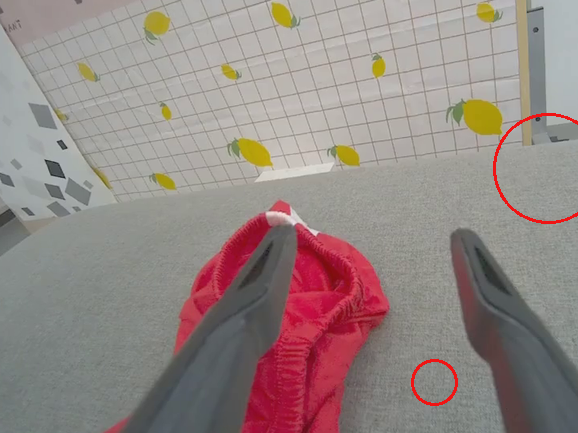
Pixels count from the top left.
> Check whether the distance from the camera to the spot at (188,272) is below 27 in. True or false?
true
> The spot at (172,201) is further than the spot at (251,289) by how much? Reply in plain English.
About 17.7 in.
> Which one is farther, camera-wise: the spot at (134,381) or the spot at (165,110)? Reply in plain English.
The spot at (165,110), it's more distant.
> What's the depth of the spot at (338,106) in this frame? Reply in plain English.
Close to 36.1 in.
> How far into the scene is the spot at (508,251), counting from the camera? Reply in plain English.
The depth is 9.4 in.
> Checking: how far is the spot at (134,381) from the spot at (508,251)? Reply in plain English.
Best guess: 10.0 in.
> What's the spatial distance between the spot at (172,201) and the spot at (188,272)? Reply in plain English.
They're about 7.9 in apart.
